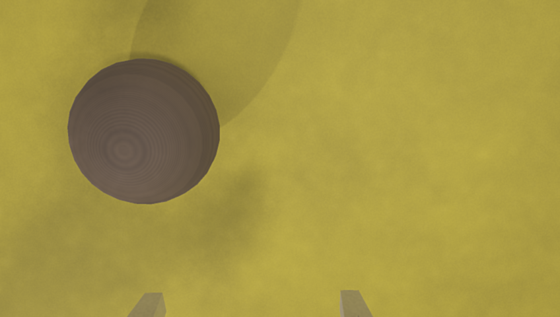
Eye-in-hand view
> Give the sideways, vertical and forward/back distances from the fingertips to the ball.
A) left: 4.7 cm, then up: 2.0 cm, then forward: 6.8 cm
B) right: 4.7 cm, then up: 2.0 cm, then forward: 6.8 cm
A
> I need to point straight at pixel (188,23). How much left/right, how much up/down?
A) left: 4.1 cm, then up: 4.8 cm
B) right: 4.1 cm, then down: 4.8 cm
C) left: 4.1 cm, then down: 4.8 cm
D) right: 4.1 cm, then up: 4.8 cm
A
> Measure the gap from the fingertips to pixel (101,263).
A) 17.3 cm
B) 8.6 cm
A
> gap between jaw tips and pixel (480,261)?
A) 40.6 cm
B) 9.3 cm
C) 19.4 cm
D) 84.9 cm
C
> Range to pixel (188,23)?
A) 6.0 cm
B) 22.1 cm
C) 11.5 cm
B
